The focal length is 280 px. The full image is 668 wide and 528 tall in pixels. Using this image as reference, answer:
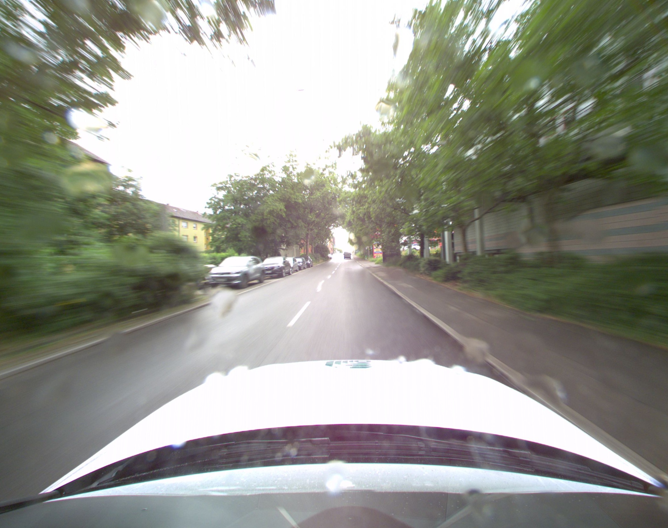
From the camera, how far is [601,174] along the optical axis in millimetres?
6724

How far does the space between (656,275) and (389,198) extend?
558 inches

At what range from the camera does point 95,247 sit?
7.93 metres

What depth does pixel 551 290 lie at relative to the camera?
19.4 feet

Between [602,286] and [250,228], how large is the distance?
34040 mm

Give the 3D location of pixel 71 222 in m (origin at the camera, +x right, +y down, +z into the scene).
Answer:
(-5.01, -0.80, 5.51)

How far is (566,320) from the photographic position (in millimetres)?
5116

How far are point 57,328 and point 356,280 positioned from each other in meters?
13.4

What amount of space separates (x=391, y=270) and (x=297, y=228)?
64.2 ft

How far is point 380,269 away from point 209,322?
20.7 m

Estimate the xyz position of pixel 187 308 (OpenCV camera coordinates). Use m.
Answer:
(-4.20, 1.26, 8.26)

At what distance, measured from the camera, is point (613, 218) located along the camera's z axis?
1046 cm

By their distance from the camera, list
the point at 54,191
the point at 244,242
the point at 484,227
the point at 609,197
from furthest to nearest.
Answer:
the point at 244,242
the point at 484,227
the point at 609,197
the point at 54,191

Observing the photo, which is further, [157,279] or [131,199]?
[131,199]

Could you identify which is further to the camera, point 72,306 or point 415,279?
point 415,279

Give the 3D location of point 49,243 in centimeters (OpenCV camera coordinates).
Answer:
(-512, -39, 522)

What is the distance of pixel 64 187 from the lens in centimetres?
547

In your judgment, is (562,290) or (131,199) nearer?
(562,290)

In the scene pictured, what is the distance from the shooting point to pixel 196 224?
60942 mm

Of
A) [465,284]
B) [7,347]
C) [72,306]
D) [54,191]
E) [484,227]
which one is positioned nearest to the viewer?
[7,347]

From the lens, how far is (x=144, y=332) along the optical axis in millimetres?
6133

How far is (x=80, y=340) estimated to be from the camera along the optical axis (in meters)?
5.33

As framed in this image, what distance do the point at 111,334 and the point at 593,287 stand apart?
9273 millimetres
